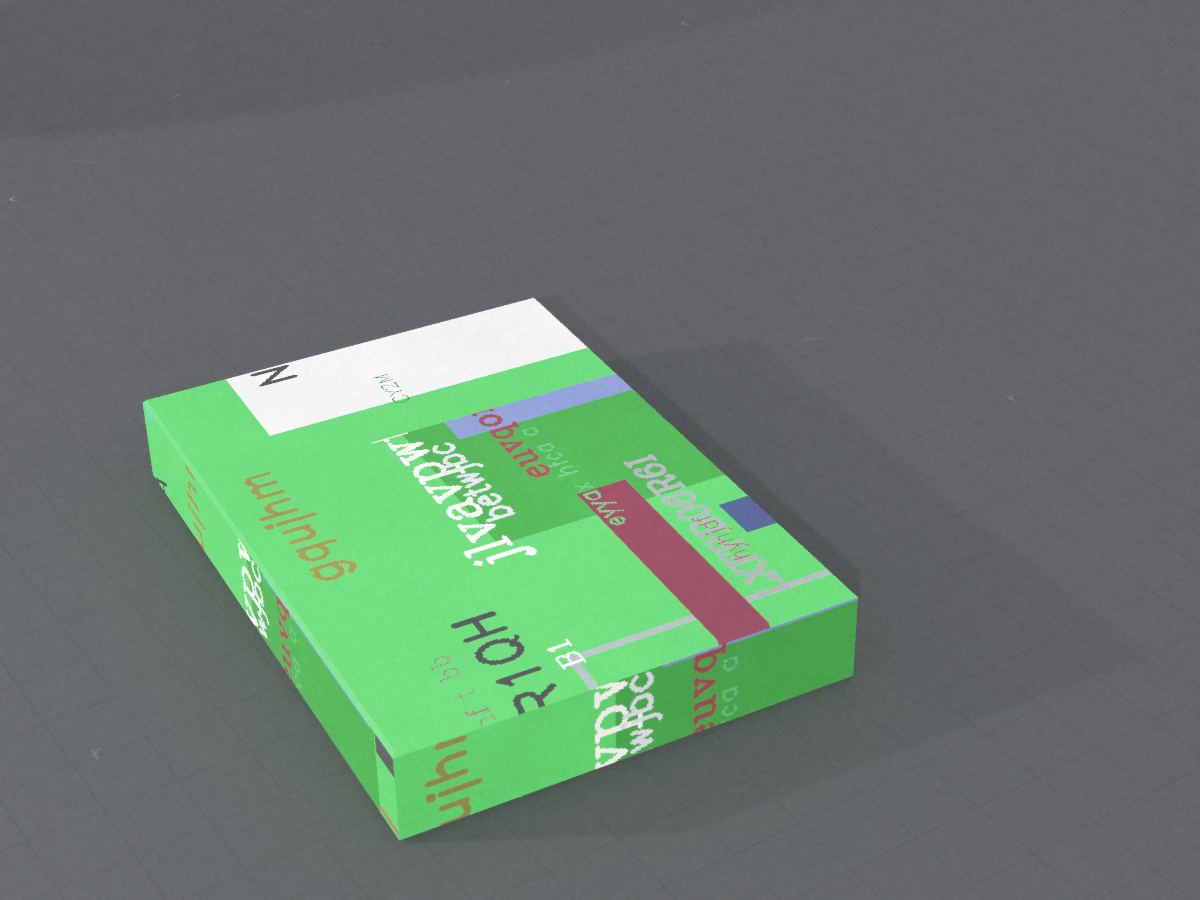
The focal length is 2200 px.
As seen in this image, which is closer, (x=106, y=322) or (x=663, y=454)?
(x=663, y=454)

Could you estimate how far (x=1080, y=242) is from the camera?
0.589 m

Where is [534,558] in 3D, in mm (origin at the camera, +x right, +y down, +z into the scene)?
(-13, 21, 433)

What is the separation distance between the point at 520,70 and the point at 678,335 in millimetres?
176

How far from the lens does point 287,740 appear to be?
419 millimetres

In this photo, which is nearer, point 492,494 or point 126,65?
point 492,494

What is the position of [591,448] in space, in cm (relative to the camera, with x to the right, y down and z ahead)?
(-0.2, 0.0, 46.7)

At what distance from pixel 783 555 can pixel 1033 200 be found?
0.217m

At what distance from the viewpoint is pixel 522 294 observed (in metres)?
0.568

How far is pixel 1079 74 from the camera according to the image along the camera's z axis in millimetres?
685

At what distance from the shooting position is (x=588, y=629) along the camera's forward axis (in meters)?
0.413

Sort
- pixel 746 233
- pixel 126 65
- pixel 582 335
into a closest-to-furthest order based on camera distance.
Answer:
pixel 582 335 → pixel 746 233 → pixel 126 65

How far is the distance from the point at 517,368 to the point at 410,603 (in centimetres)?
9.0

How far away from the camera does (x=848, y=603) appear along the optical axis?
422mm

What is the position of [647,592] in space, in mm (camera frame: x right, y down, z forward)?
(9, 27, 423)

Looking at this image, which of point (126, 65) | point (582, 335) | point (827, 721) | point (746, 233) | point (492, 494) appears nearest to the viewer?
point (827, 721)

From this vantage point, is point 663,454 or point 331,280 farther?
point 331,280

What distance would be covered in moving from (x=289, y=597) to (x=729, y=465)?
119 mm

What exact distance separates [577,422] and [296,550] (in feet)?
0.238

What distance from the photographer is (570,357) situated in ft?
1.639

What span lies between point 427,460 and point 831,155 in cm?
22.0

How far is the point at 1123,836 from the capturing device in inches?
15.51

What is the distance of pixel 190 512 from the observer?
47.3 cm
